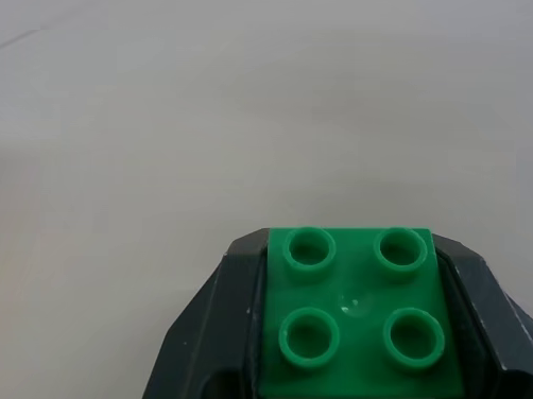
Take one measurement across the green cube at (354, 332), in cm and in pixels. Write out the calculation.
Physical size ≈ 3.1 cm
Opposite edges: (264, 332), (452, 334)
Size in pixels = √((452 − 264)² + (334 − 332)²) = 188 px
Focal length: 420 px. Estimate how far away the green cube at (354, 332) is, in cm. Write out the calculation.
Distance from the camera = focal length × physical size / size in pixels = 420 × 3.1 / 188 = 6.9 cm
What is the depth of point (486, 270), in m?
0.07
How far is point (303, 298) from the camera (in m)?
0.07
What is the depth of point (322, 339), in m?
0.07
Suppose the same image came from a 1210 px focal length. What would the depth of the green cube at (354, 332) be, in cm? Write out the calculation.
Distance from the camera = focal length × physical size / size in pixels = 1210 × 3.1 / 188 = 20.0 cm
